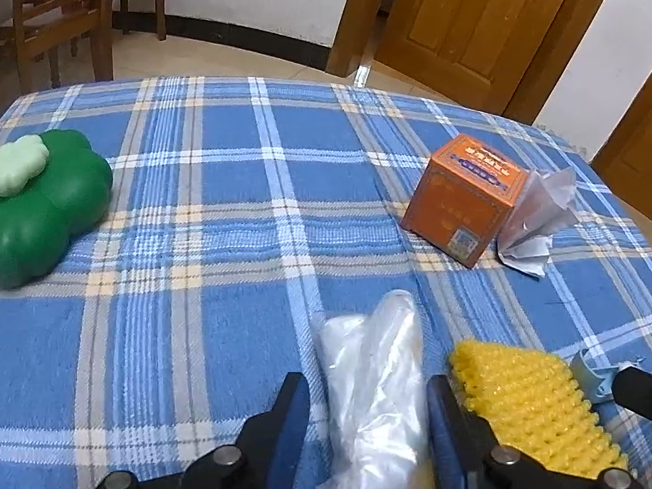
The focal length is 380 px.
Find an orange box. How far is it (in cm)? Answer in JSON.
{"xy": [466, 191], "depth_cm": 16.5}
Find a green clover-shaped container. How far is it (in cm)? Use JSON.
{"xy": [76, 172], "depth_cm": 12.5}
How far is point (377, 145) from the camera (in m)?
0.240
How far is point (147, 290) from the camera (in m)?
0.132
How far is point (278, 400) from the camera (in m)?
0.101
